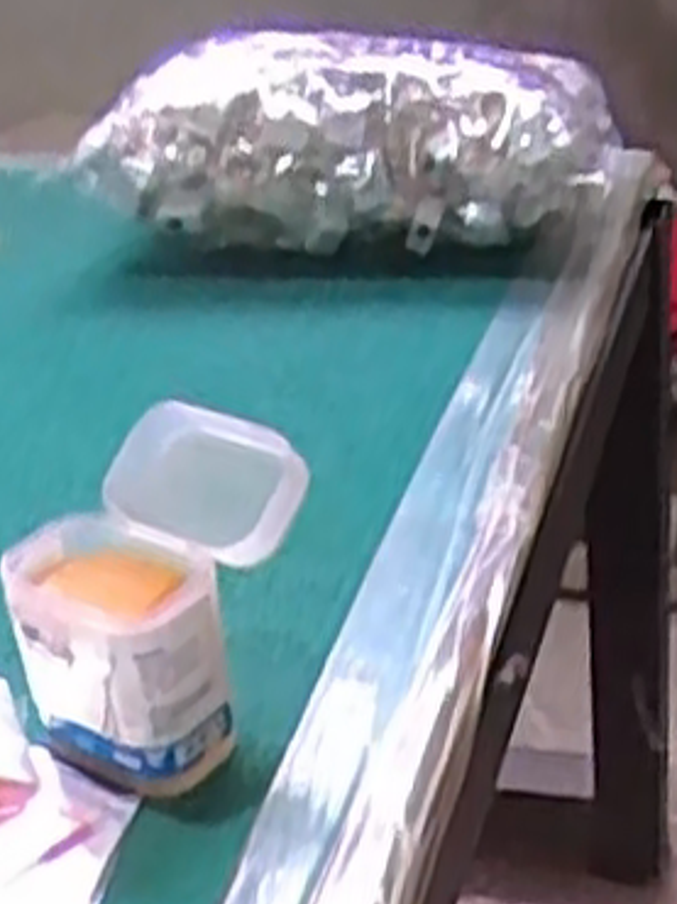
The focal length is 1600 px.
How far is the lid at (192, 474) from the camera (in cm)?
51.3
